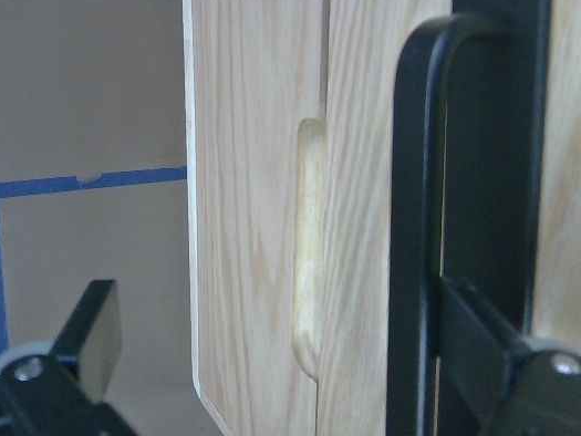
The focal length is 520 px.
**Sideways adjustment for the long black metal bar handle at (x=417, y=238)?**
Just about 0.036 metres right.

